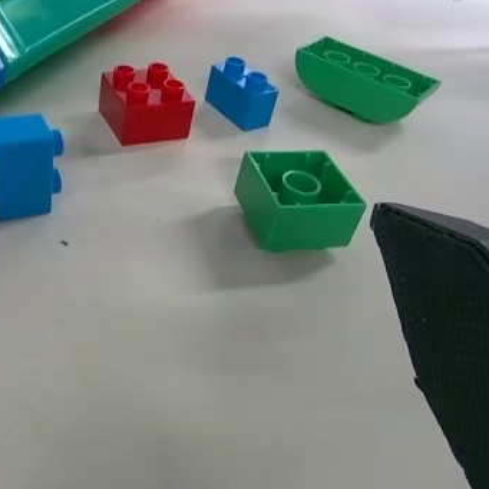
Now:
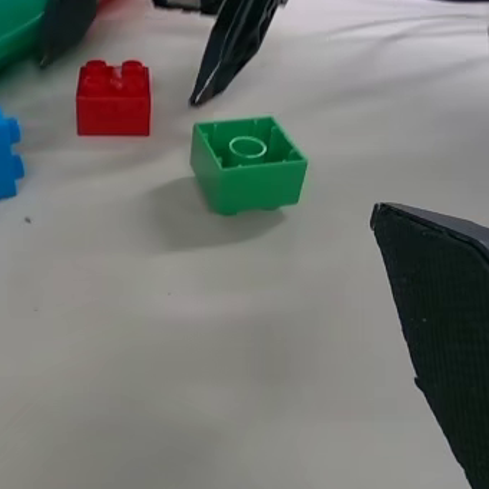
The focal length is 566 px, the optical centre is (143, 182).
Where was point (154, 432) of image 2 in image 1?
out of view
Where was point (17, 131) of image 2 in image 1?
[61, 143]
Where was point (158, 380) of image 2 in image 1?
[220, 437]
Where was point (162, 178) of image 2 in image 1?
[205, 205]
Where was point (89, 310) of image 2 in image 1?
[140, 350]
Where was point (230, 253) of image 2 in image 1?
[281, 294]
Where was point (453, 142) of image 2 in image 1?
out of view
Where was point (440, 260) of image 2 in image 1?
on the gripper
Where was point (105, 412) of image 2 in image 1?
[166, 470]
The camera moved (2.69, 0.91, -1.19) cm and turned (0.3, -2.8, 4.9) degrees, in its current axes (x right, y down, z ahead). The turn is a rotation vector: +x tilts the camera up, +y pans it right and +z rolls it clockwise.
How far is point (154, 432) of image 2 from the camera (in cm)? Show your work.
In image 1: out of view, so can't triangulate
Depth ≈ 13.6 cm
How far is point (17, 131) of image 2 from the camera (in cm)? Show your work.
In image 1: (61, 143)
Lens distortion: small
Corrected for the turn = (61, 143) rotated by (-0.3, 2.8, -4.9) degrees = (86, 152)
Shift in x = 86 - 17 = 69 px
Pixels from centre = 86 - 143 = -57 px
Depth = (focal length * move right - pixels from centre * move ahead) / shift = (566 * 2.69 - (-57) * (-1.19)) / 69 = (1522.54 - 67.83) / 69 = 1454.71 / 69 = 21.1 cm
